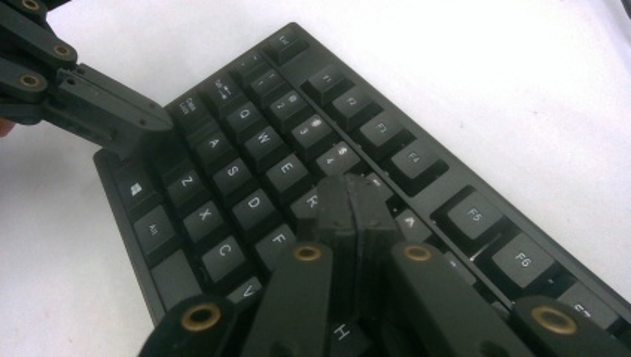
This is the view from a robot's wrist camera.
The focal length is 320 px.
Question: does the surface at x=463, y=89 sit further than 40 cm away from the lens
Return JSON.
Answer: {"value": false}

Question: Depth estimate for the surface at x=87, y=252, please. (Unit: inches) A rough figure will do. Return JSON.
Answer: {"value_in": 6}

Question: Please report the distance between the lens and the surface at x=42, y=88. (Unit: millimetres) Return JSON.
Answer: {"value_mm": 115}

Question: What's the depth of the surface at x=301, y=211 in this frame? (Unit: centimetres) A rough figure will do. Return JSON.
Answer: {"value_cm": 12}

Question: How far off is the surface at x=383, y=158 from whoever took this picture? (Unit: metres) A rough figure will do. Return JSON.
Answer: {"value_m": 0.13}

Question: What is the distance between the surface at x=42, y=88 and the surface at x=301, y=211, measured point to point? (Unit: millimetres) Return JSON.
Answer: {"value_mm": 103}

